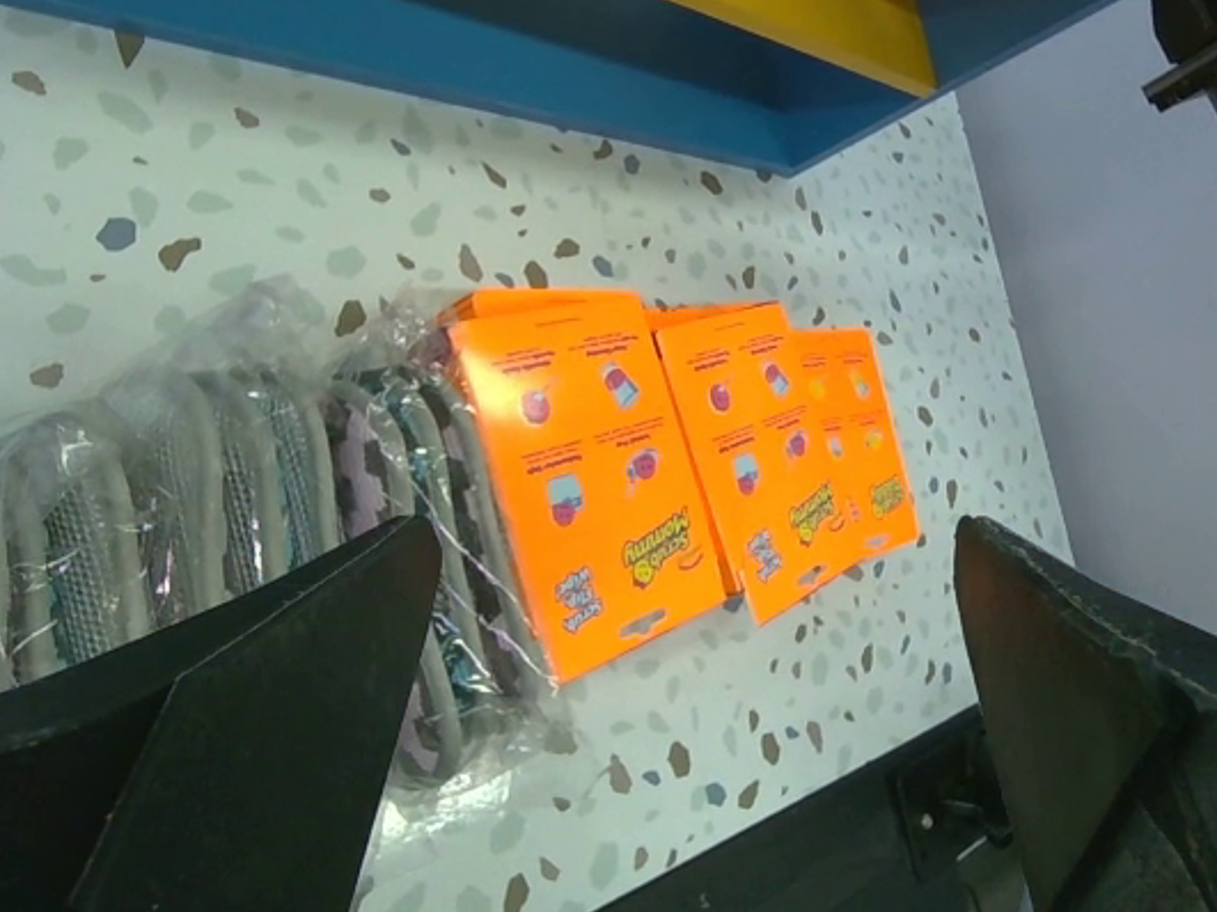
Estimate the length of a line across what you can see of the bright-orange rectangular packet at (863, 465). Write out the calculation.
Real span ~ 15.1 cm
Opposite edges: (842, 332), (878, 556)
Span in the image = sqrt((878 - 842)**2 + (556 - 332)**2) = 227 px
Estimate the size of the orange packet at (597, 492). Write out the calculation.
Real span ~ 15.1 cm
Opposite edges: (543, 305), (640, 642)
Span in the image = sqrt((640 - 543)**2 + (642 - 305)**2) = 351 px
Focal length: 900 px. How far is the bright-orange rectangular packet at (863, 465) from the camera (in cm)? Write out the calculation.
Distance = focal length * real span / span in the image = 900 * 15.1 / 227 = 59.9 cm
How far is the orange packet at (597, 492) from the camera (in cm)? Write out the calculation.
Distance = focal length * real span / span in the image = 900 * 15.1 / 351 = 38.7 cm
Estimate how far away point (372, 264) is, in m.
0.428
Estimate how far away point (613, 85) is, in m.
0.560
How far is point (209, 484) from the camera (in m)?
0.270
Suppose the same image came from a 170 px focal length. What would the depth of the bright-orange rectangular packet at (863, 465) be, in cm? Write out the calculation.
Distance = focal length * real span / span in the image = 170 * 15.1 / 227 = 11.3 cm
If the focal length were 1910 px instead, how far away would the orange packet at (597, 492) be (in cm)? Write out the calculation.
Distance = focal length * real span / span in the image = 1910 * 15.1 / 351 = 82.2 cm
